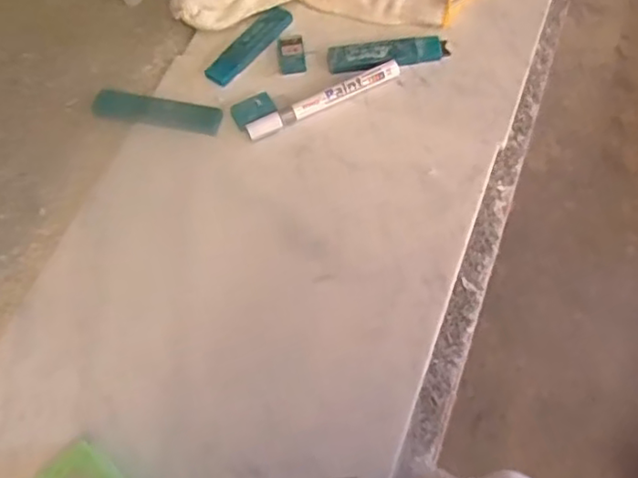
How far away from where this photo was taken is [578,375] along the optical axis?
1.214m

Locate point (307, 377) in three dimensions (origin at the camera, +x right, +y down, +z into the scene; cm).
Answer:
(-0.8, 9.8, 45.1)

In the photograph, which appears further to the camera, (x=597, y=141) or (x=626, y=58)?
(x=626, y=58)

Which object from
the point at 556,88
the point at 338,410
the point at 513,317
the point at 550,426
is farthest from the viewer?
the point at 556,88

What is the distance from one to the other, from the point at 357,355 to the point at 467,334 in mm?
84

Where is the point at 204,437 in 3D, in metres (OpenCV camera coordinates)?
(-0.077, 0.134, 0.430)

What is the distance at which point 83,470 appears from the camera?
399 millimetres

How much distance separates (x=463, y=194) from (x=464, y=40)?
0.156 metres

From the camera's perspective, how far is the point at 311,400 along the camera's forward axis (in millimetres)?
444

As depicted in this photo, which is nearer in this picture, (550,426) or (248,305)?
(248,305)

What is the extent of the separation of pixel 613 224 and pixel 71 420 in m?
1.193

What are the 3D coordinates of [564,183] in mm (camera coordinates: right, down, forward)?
(536, -120, 1382)

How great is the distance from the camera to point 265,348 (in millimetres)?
457

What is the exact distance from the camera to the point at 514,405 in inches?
47.96

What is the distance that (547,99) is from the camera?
1474 millimetres

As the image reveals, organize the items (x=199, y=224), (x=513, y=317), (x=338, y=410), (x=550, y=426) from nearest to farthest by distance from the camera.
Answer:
1. (x=338, y=410)
2. (x=199, y=224)
3. (x=550, y=426)
4. (x=513, y=317)

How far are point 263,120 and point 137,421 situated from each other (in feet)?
0.848

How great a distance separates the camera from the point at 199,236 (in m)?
0.487

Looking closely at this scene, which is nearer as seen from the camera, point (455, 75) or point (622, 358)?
point (455, 75)

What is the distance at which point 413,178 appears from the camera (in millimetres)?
519

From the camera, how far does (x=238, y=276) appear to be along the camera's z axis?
0.478m

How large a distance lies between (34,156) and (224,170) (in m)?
0.174

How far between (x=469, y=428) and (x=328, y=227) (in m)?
0.846
